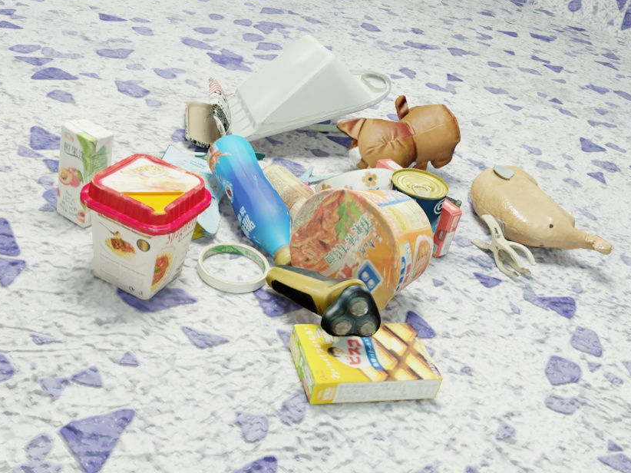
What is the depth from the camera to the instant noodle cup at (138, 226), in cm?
77.6
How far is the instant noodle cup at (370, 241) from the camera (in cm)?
82.8
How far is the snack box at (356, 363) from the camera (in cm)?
73.0
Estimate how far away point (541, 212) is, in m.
1.003
